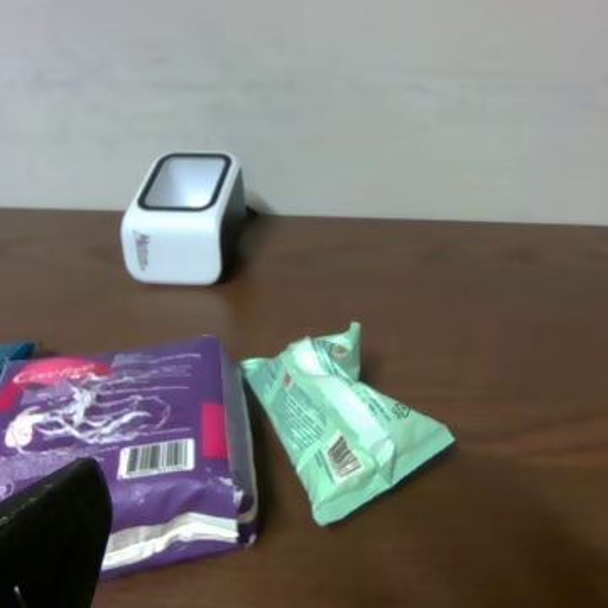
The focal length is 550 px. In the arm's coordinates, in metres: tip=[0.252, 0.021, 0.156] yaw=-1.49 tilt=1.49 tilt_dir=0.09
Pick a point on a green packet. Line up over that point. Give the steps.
Green packet: pixel (357, 439)
Spot straight below the gripper: below the image
Offset right in the image ≈ -0.011 m
Offset up in the image ≈ 0.148 m
Image right, in the arm's axes = (cos(yaw), sin(yaw)) = (cos(-1.49), sin(-1.49)) = (0.081, -0.997)
Image up, in the arm's axes = (-sin(yaw), cos(yaw)) = (0.997, 0.081)
Move = offset right × image right + offset up × image up = -0.011 × (0.081, -0.997) + 0.148 × (0.997, 0.081) = (0.147, 0.023) m
Target = tip + move = (0.252, 0.021) + (0.147, 0.023) = (0.399, 0.044) m
Length of the move = √(0.147² + 0.023²) = 0.149 m
Lined up to begin with (within 0.02 m)? 0.149 ≥ 0.02, so no
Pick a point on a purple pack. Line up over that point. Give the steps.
Purple pack: pixel (139, 407)
Spot straight below the gripper: below the image
Offset right in the image ≈ -0.117 m
Offset up in the image ≈ 0.141 m
Image right, in the arm's axes = (cos(yaw), sin(yaw)) = (cos(-1.49), sin(-1.49)) = (0.081, -0.997)
Image up, in the arm's axes = (-sin(yaw), cos(yaw)) = (0.997, 0.081)
Move = offset right × image right + offset up × image up = -0.117 × (0.081, -0.997) + 0.141 × (0.997, 0.081) = (0.131, 0.128) m
Target = tip + move = (0.252, 0.021) + (0.131, 0.128) = (0.383, 0.149) m
Length of the move = √(0.131² + 0.128²) = 0.183 m
Lined up to begin with (within 0.02 m)? 0.183 ≥ 0.02, so no
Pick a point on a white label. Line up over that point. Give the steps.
White label: pixel (154, 458)
Spot straight below the gripper: below the image
Offset right in the image ≈ -0.099 m
Offset up in the image ≈ 0.111 m
Image right, in the arm's axes = (cos(yaw), sin(yaw)) = (cos(-1.49), sin(-1.49)) = (0.081, -0.997)
Image up, in the arm's axes = (-sin(yaw), cos(yaw)) = (0.997, 0.081)
Move = offset right × image right + offset up × image up = -0.099 × (0.081, -0.997) + 0.111 × (0.997, 0.081) = (0.103, 0.108) m
Target = tip + move = (0.252, 0.021) + (0.103, 0.108) = (0.355, 0.129) m
Length of the move = √(0.103² + 0.108²) = 0.149 m
Lined up to begin with (within 0.02 m)? 0.149 ≥ 0.02, so no
